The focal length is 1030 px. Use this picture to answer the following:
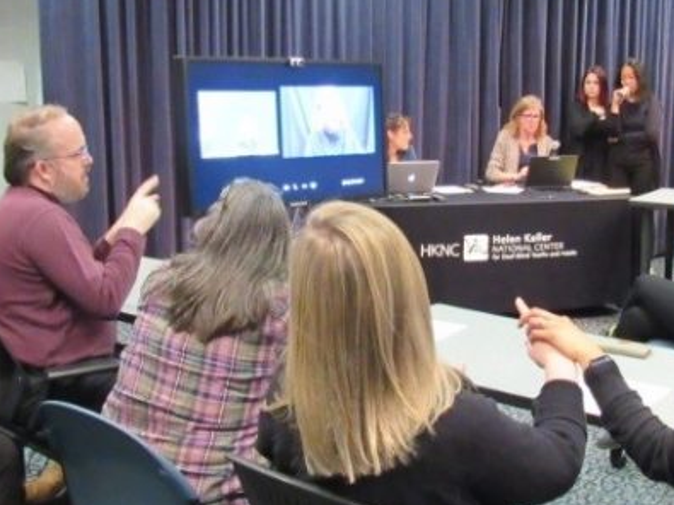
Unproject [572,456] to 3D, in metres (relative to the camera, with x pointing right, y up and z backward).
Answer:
(0.35, -0.30, -1.49)

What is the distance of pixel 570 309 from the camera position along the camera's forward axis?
5287 millimetres

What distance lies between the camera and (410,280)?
55.5 inches

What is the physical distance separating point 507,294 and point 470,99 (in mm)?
2017

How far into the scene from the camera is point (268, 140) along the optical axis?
377cm

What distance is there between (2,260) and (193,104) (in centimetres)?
114

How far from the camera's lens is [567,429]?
1538 millimetres

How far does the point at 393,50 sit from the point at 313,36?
54 cm

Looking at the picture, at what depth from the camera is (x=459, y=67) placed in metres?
6.66

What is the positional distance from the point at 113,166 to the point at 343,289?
4.46 metres

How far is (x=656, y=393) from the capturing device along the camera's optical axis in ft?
6.84

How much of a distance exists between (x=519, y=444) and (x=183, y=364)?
2.53 ft

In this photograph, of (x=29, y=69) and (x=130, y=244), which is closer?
(x=130, y=244)

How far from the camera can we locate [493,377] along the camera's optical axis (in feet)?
7.24

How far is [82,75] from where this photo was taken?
17.9 feet

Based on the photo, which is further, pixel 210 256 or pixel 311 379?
pixel 210 256

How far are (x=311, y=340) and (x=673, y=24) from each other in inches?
263

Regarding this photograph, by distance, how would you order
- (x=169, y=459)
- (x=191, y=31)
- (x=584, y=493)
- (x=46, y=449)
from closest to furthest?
(x=169, y=459) < (x=46, y=449) < (x=584, y=493) < (x=191, y=31)

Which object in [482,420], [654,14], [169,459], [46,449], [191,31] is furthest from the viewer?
[654,14]

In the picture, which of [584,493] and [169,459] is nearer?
[169,459]

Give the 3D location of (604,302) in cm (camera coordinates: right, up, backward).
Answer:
(140, -26, -529)

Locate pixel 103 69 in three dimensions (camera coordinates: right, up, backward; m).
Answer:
(-1.23, 0.97, -5.58)

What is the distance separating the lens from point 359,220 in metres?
1.43
